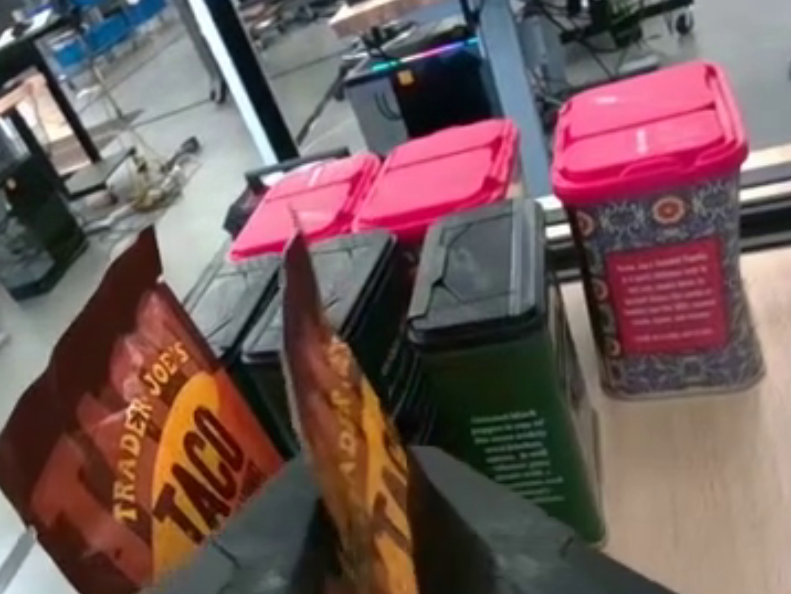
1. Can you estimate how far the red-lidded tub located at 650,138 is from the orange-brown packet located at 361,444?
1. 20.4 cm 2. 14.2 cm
2
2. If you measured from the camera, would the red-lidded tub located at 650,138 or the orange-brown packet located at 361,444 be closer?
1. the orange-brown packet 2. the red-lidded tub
1
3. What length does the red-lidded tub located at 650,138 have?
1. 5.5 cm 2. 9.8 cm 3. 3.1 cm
2
